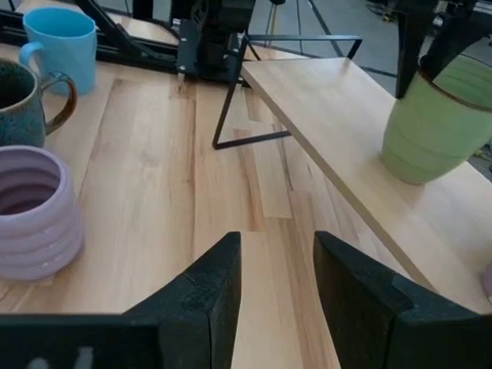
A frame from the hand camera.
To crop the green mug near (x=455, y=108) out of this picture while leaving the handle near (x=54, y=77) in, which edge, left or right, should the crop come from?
right

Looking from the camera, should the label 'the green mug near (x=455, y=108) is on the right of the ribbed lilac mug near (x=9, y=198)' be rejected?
no

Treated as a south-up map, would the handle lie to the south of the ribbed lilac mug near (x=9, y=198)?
yes

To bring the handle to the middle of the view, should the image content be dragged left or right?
right

